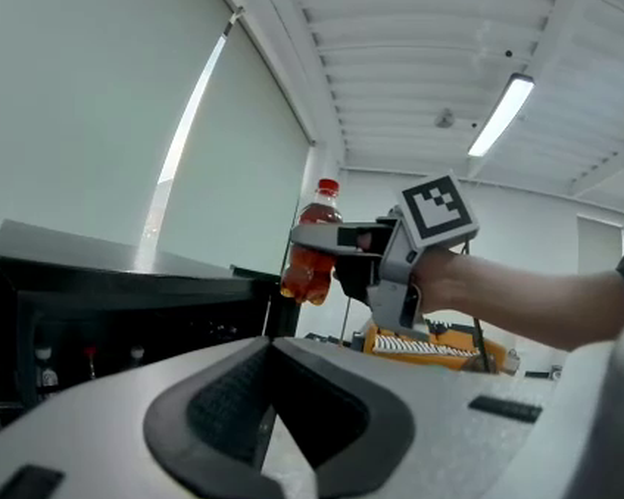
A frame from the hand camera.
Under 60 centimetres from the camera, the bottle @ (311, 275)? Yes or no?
Yes
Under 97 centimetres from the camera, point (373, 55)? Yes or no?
No
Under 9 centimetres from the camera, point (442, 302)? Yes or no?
No
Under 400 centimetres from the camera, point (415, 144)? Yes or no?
Yes
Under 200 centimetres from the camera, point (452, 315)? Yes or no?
No
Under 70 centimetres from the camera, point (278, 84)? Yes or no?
No
